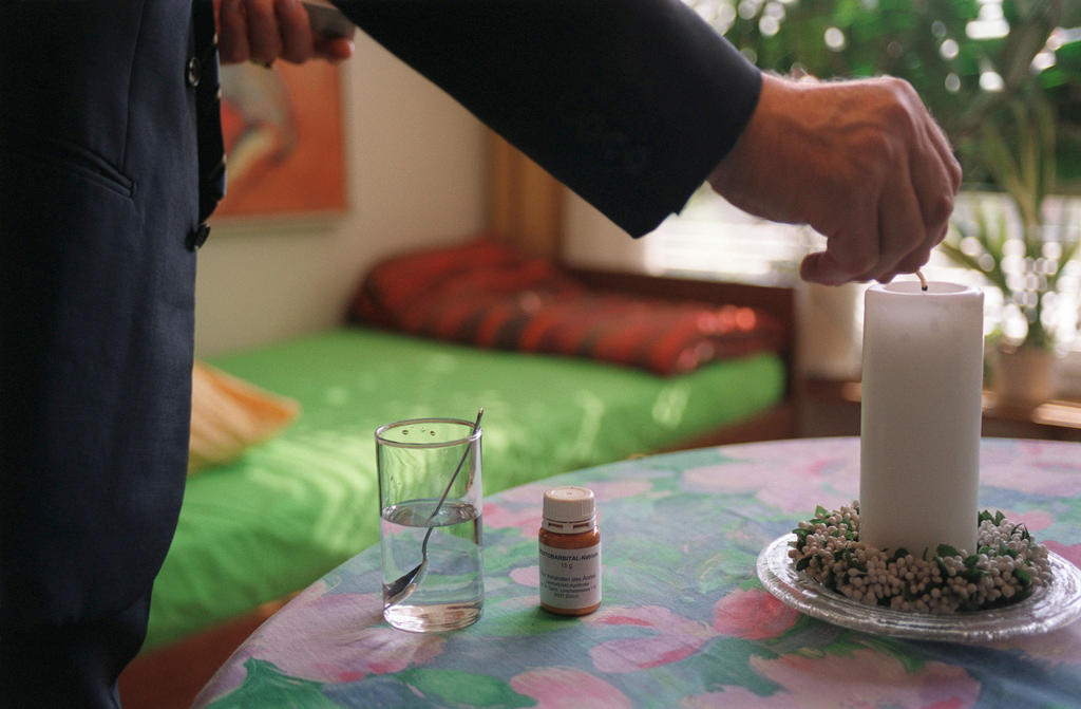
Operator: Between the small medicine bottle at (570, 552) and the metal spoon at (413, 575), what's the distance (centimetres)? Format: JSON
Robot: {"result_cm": 10.2}
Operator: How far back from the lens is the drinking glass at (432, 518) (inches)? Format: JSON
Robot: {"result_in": 39.8}
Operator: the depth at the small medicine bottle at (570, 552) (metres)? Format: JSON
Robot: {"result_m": 1.003}
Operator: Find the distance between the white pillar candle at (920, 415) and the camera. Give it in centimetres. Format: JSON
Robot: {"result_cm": 96.9}
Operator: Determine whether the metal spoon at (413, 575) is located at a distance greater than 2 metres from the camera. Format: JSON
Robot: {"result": false}
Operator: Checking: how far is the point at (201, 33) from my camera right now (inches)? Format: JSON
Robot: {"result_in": 40.9}
